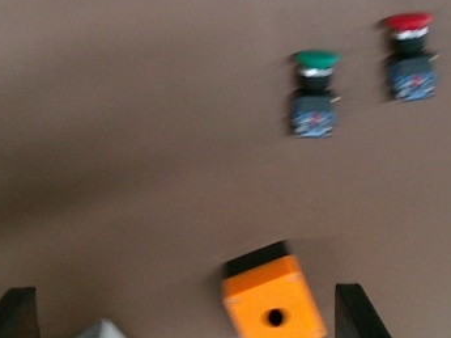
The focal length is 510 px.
Forward gap along the tool axis between gripper tips and the orange box @ column 267, row 298? (Unit: metres) Return JSON.
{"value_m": 0.297}
lateral offset of the orange box @ column 267, row 298 from the gripper fingers? (Unit: metres) Return JSON. Positive means right.
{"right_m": 0.059}
What's the image-vertical offset of the orange box @ column 267, row 298 from the gripper's line in the wrist camera? (Unit: metres) Return JSON. Use signs: + is down.
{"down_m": 0.154}
